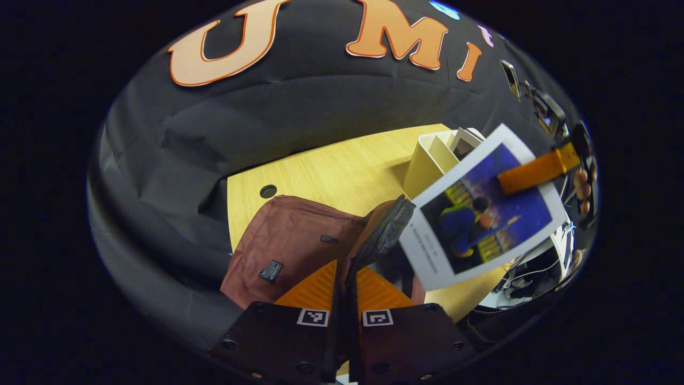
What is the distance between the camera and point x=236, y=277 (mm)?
Approximately 238 mm
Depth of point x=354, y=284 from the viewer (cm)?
Approximately 10.1 cm
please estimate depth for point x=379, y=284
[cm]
Approximately 10.0 cm
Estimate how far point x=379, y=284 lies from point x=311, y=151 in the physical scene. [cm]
Approximately 61.2 cm
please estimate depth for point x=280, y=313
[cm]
Approximately 6.1 cm
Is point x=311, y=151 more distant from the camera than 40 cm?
Yep
